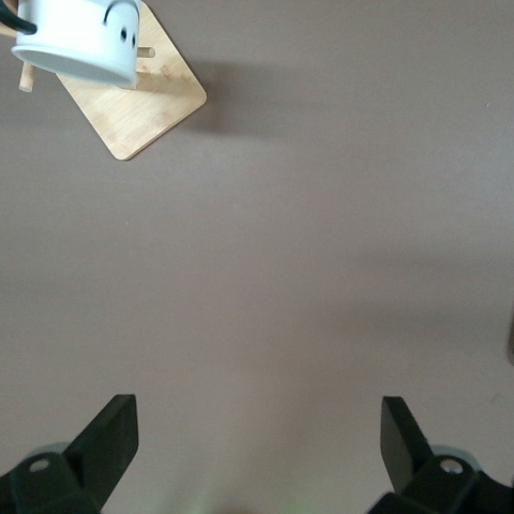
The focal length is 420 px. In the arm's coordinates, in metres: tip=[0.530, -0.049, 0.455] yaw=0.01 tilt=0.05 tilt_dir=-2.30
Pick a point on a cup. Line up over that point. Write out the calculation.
Cup: at (85, 40)
Spot straight below the gripper: (288, 264)
Gap right in the image ≈ -0.144 m
Gap up in the image ≈ 0.211 m
Image right, in the arm's axes = (cos(yaw), sin(yaw)) = (cos(0.01), sin(0.01)) = (1.000, 0.010)
Image up, in the arm's axes = (-sin(yaw), cos(yaw)) = (-0.010, 1.000)
Move = gap right × image right + gap up × image up = -0.144 × (1.000, 0.010) + 0.211 × (-0.010, 1.000) = (-0.146, 0.210) m
New position = tip + move = (0.530, -0.049) + (-0.146, 0.210) = (0.384, 0.161) m
Distance to move = √((-0.146)² + 0.210²) = 0.256 m
Lined up already (within 0.02 m)? 0.256 ≥ 0.02, so no
